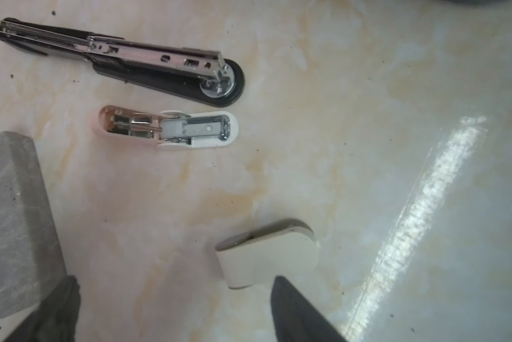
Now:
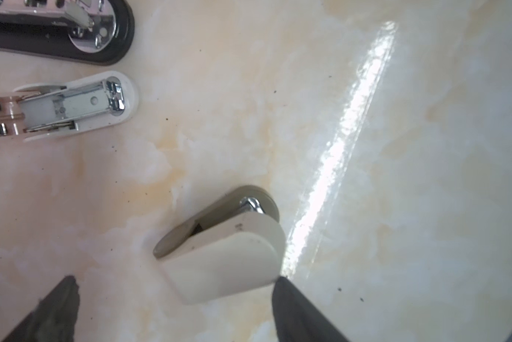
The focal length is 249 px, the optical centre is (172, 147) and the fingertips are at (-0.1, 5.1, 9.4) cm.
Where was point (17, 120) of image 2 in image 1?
[157, 132]
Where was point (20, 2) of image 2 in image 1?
[181, 62]
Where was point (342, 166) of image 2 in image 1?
[398, 209]
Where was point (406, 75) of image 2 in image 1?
[454, 149]
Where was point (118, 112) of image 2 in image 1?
[224, 138]
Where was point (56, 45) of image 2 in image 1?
[188, 89]
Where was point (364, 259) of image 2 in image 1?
[416, 293]
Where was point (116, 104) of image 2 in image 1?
[224, 133]
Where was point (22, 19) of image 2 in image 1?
[178, 72]
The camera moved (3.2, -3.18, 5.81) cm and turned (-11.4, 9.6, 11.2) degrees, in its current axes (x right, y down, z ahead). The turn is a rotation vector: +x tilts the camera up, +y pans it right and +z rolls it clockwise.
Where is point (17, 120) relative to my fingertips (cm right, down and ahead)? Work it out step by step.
Same point in image 1: (157, 132)
Lens distortion: small
Corrected for the turn = (157, 132) rotated by (11.4, -9.6, -11.2) degrees = (105, 88)
Disparity in x = 105 - 17 = 88 px
Pixels from centre = 105 - 172 = -67 px
Depth = (focal length * move right - pixels from centre * move ahead) / disparity = (249 * 3.2 - (-67) * 5.81) / 88 = (796.8 - (-389.27)) / 88 = 1186.07 / 88 = 13.5 cm
Right of the camera = (x - centre x) * depth / focal length = (17 - 172) * 13.5 / 249 = -8.4 cm
Down from the camera = (y - centre y) * depth / focal length = (120 - 147) * 13.5 / 249 = -1.5 cm
Offset = (right, down, depth) - fingertips = (-8.4, -1.5, 13.5) - (-0.1, 5.1, 9.4) = (-8.3, -6.6, 4.1) cm
Between the fingers? no
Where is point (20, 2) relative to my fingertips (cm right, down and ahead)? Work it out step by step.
Same point in image 1: (181, 62)
Lens distortion: small
Corrected for the turn = (181, 62) rotated by (11.4, -9.6, -11.2) degrees = (114, 4)
Disparity in x = 114 - 20 = 94 px
Pixels from centre = 114 - 172 = -58 px
Depth = (focal length * move right - pixels from centre * move ahead) / disparity = (249 * 3.2 - (-58) * 5.81) / 94 = (796.8 - (-336.98)) / 94 = 1133.78 / 94 = 12.1 cm
Right of the camera ~ -7.4 cm
Down from the camera ~ -6.7 cm
Offset = (right, down, depth) - fingertips = (-7.4, -6.7, 12.1) - (-0.1, 5.1, 9.4) = (-7.3, -11.8, 2.7) cm
Between the fingers? no
